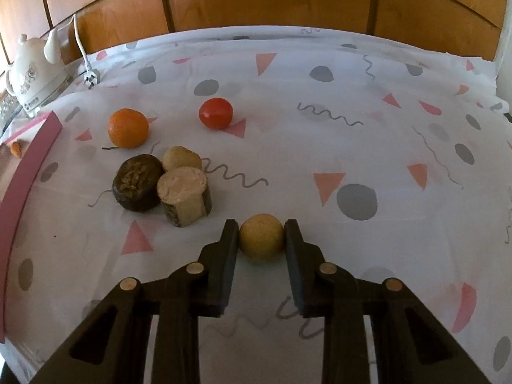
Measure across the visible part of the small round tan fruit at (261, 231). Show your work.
True span ≈ 2.6 cm
Endpoints: (261, 213), (261, 262)
Apparent span = 262 - 213 = 49 px
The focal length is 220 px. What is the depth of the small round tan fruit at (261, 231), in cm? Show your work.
Distance = focal length · true span / apparent span = 220 · 2.6 / 49 = 11.7 cm
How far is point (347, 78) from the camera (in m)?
0.25
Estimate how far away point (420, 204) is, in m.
0.13
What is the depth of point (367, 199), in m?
0.14
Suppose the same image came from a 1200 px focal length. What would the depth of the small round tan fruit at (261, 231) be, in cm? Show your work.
Distance = focal length · true span / apparent span = 1200 · 2.6 / 49 = 63.7 cm
